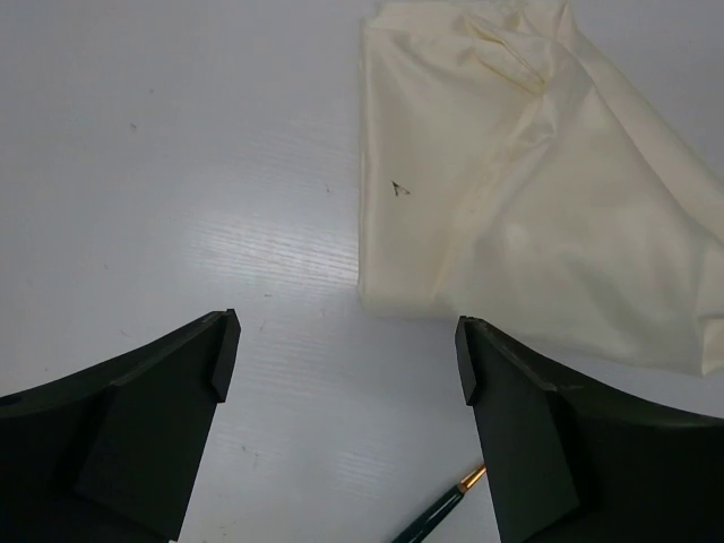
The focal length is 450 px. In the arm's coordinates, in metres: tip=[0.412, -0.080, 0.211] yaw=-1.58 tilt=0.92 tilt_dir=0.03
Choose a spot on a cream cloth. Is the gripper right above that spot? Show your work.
Cream cloth: at (534, 203)
Going straight down, the gripper lands at: (367, 306)
Offset right in the image ≈ 0.120 m
Offset up in the image ≈ 0.076 m
Image right, in the arm's axes = (cos(yaw), sin(yaw)) = (cos(-1.58), sin(-1.58)) = (-0.009, -1.000)
Image up, in the arm's axes = (-sin(yaw), cos(yaw)) = (1.000, -0.009)
Move = offset right * image right + offset up * image up = 0.120 * (-0.009, -1.000) + 0.076 * (1.000, -0.009) = (0.075, -0.121) m
Goal = tip + move = (0.412, -0.080) + (0.075, -0.121) = (0.487, -0.201) m
Distance to move = sqrt(0.075^2 + (-0.121)^2) = 0.142 m
Lined up (within 0.02 m)? 0.142 >= 0.02, so no
